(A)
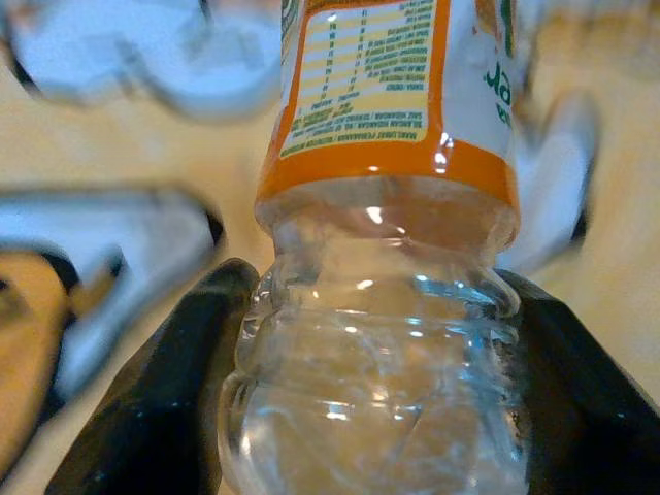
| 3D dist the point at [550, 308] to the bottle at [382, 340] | 0.031 metres |
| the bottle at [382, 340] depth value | 0.072 metres |
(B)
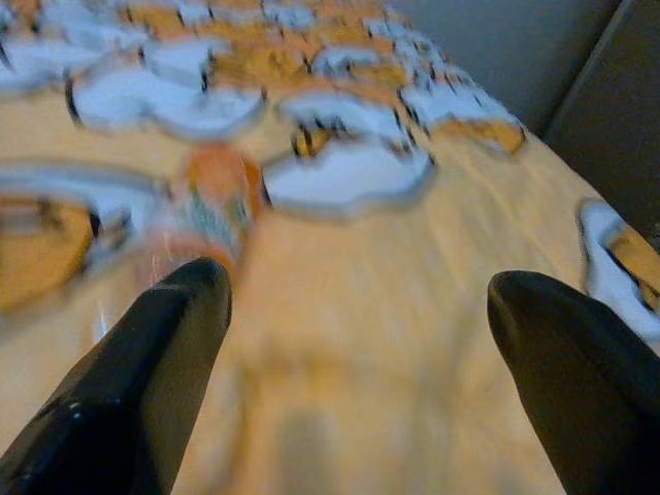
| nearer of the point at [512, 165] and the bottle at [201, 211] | The bottle at [201, 211] |
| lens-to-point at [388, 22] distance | 0.840 metres |
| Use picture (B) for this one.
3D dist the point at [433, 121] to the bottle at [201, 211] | 0.296 metres |
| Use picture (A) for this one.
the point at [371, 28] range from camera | 0.078 metres |
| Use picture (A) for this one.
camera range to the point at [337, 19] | 0.082 metres |
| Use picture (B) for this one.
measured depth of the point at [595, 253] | 0.339 metres |
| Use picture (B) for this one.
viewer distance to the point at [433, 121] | 0.456 metres |
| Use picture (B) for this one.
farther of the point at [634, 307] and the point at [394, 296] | The point at [634, 307] |
